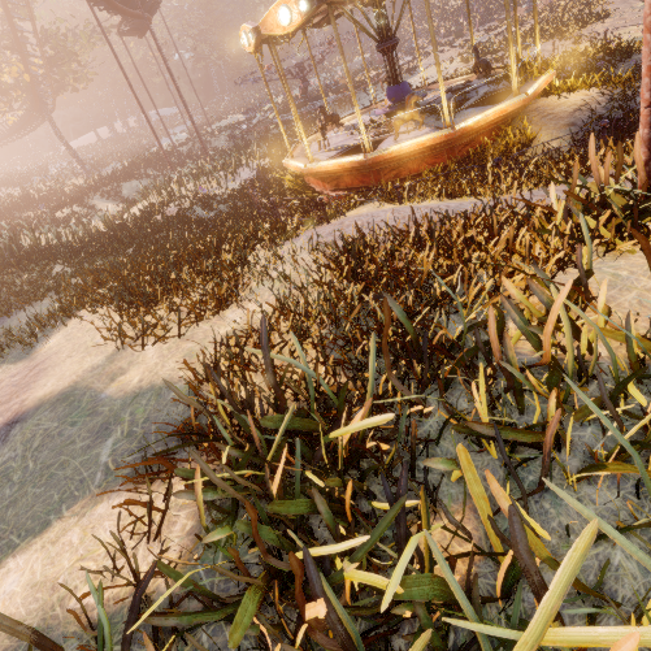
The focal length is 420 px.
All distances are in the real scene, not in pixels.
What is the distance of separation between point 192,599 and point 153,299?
513cm

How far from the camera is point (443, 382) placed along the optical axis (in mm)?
3480

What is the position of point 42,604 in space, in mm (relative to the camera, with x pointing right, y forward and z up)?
(-2175, 3192, -2122)

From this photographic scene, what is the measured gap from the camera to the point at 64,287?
9.28 m

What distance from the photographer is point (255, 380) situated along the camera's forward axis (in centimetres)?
457

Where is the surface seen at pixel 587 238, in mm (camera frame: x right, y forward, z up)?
(2261, 3770, 774)

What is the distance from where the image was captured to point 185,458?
156 inches

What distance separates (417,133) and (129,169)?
26.0 meters

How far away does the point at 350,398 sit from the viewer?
3933 mm

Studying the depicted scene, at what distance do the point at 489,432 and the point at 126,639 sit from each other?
2.42m

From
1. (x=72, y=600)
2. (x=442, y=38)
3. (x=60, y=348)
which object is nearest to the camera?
(x=72, y=600)

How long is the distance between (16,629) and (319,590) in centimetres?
165

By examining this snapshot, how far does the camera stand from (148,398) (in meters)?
4.92

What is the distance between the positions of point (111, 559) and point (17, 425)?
11.0 feet

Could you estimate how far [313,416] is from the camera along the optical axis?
3411 millimetres

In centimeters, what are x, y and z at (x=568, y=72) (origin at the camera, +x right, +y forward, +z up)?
(778, 1347, 821)

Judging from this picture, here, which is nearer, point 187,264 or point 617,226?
point 617,226

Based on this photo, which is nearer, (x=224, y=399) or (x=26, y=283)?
(x=224, y=399)

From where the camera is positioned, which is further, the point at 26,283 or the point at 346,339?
the point at 26,283

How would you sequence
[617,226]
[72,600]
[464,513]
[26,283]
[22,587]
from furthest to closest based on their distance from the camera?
[26,283]
[617,226]
[22,587]
[72,600]
[464,513]

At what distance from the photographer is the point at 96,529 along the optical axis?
3.60 metres

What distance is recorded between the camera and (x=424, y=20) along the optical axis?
5307 cm

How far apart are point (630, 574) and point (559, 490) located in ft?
3.29
